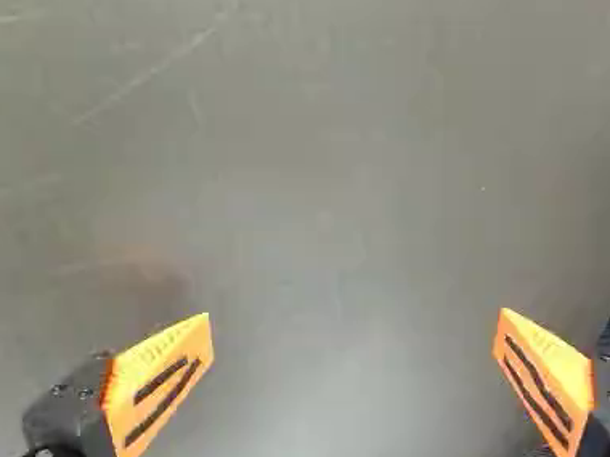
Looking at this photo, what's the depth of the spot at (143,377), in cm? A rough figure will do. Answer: 14 cm
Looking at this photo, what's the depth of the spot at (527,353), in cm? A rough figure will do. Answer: 14 cm
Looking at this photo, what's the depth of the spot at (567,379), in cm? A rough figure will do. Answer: 12 cm
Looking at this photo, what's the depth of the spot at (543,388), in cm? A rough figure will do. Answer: 13 cm
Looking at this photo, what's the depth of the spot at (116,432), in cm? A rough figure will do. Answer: 13 cm
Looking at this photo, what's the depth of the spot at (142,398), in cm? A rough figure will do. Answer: 14 cm
